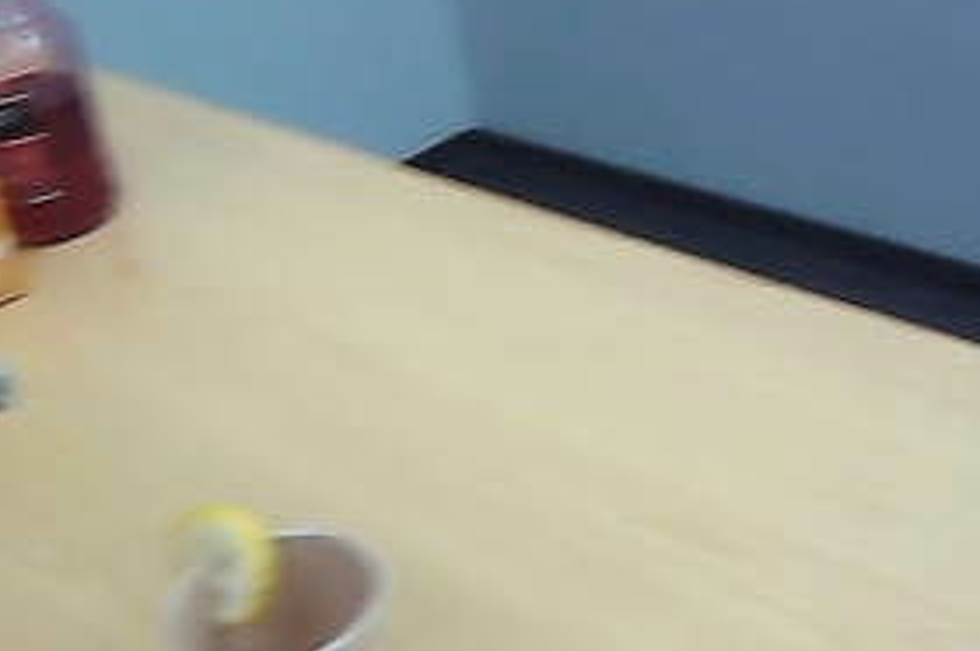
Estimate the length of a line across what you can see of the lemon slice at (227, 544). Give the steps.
Physical size ≈ 4.2 cm
Opposite edges: (207, 504), (260, 610)
Size in the image = √((260 - 207)² + (610 - 504)²) = 119 px
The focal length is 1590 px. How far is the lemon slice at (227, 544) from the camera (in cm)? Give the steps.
Depth = focal length · physical size / size in the image = 1590 · 4.2 / 119 = 56.1 cm
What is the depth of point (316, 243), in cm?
99.2
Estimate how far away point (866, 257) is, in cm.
222.8
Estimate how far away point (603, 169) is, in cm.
253.9
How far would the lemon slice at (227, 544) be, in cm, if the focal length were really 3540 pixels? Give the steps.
Depth = focal length · physical size / size in the image = 3540 · 4.2 / 119 = 124.9 cm
